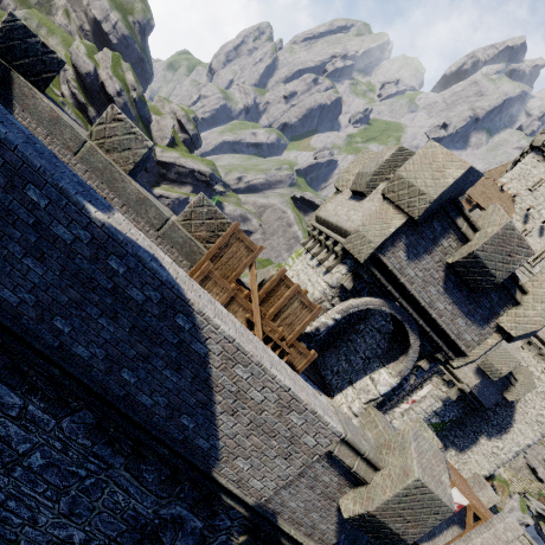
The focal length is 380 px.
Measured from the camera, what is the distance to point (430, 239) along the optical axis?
11.3 m

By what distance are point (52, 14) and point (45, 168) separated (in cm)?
8370

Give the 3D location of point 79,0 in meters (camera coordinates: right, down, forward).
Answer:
(-35.06, -48.97, 69.59)

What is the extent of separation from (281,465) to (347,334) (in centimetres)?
940

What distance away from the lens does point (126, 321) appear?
6.42 meters

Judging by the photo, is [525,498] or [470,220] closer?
[470,220]

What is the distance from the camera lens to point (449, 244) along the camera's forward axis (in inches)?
448

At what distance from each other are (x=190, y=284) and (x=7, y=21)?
24.0 ft

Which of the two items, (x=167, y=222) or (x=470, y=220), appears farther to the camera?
(x=470, y=220)

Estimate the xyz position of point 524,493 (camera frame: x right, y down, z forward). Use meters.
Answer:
(31.79, 28.22, 49.16)

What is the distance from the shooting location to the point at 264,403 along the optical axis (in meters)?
7.19

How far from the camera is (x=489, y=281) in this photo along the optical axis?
446 inches

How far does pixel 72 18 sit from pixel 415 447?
290 feet

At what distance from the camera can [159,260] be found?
21.7ft

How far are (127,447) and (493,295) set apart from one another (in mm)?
11044

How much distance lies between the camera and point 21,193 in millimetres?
5690

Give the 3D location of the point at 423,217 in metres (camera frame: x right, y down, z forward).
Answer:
(4.03, -1.44, 10.77)

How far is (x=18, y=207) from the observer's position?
5732 mm

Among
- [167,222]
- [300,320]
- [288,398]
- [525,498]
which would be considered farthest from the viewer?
[525,498]

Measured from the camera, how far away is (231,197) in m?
77.5

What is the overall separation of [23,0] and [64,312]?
271 ft

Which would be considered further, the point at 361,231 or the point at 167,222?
the point at 361,231

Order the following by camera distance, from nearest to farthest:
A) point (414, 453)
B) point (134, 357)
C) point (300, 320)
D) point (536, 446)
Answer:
point (134, 357)
point (414, 453)
point (300, 320)
point (536, 446)
